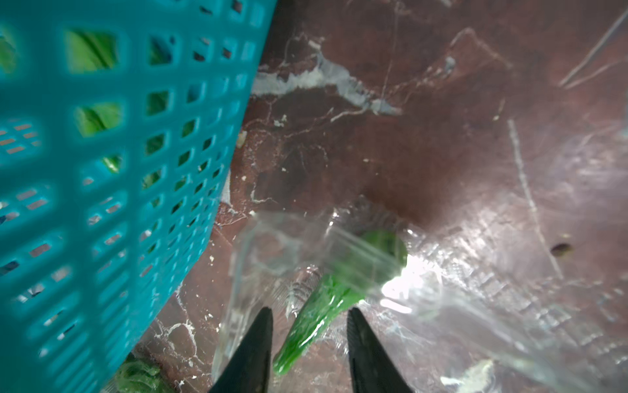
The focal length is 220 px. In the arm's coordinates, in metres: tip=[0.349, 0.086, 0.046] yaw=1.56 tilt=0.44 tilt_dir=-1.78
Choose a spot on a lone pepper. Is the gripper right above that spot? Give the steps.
Lone pepper: at (316, 323)
Going straight down, the gripper lands at: (325, 288)
Error right in the picture ≈ -0.003 m
Error up in the picture ≈ -0.021 m
Picture right, in the arm's axes = (cos(yaw), sin(yaw)) = (cos(1.56), sin(1.56)) = (0.011, 1.000)
Picture up, in the arm's axes = (-sin(yaw), cos(yaw)) = (-1.000, 0.011)
Move = error right × picture right + error up × picture up = -0.003 × (0.011, 1.000) + (-0.021) × (-1.000, 0.011) = (0.021, -0.003) m
New position = tip + move = (0.349, 0.086) + (0.021, -0.003) = (0.370, 0.083) m
Distance to move = √(0.021² + (-0.003)²) = 0.021 m
Lined up (within 0.02 m)? 0.021 ≥ 0.02, so no
